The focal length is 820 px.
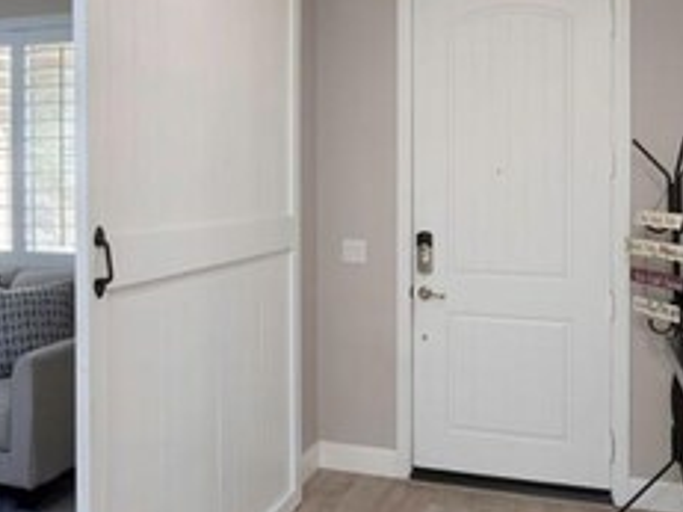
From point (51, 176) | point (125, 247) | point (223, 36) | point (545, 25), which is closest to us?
point (125, 247)

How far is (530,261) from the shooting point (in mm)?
3627

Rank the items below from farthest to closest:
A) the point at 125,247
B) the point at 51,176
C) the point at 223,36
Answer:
the point at 51,176, the point at 223,36, the point at 125,247

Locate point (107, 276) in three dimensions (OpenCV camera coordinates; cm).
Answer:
(-59, 5, 200)

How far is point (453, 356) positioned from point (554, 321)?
1.52ft

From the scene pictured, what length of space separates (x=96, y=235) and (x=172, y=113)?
0.56 m

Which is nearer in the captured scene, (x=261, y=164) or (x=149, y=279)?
(x=149, y=279)

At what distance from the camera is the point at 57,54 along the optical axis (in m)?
4.45

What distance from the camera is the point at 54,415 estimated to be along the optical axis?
138 inches

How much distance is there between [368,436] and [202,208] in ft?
5.62

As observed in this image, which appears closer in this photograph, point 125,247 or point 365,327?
point 125,247

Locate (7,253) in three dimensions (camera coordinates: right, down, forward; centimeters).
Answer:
(-196, -2, 462)

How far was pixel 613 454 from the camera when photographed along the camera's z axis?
359 centimetres

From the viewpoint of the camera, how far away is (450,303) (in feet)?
12.3

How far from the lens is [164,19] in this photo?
2.30m

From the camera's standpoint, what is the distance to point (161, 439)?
2.34 m

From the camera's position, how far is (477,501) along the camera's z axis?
357 cm

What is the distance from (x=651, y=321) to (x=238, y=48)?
1.97 meters

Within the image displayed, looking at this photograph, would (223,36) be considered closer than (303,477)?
Yes

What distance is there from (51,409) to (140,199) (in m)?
1.69

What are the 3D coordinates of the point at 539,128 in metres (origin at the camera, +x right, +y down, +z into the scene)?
(0.83, -0.55, 3.57)

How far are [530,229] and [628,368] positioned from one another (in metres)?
0.70

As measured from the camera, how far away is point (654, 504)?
355 centimetres
